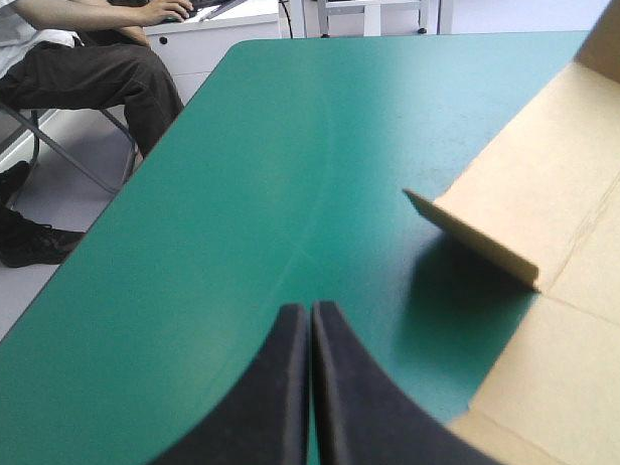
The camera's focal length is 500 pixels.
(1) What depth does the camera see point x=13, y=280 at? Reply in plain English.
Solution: It's 1585 mm away.
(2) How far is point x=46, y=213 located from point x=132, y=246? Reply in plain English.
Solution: Looks like 1631 mm.
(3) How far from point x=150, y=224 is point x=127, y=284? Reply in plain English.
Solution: It's about 68 mm.
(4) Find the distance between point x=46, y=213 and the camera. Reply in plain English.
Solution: The depth is 1818 mm.
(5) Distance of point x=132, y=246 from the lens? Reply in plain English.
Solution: It's roughly 408 mm from the lens.
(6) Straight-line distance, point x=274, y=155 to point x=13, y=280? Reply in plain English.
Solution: My estimate is 1432 mm.
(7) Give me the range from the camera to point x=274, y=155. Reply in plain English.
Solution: Looks like 495 mm.
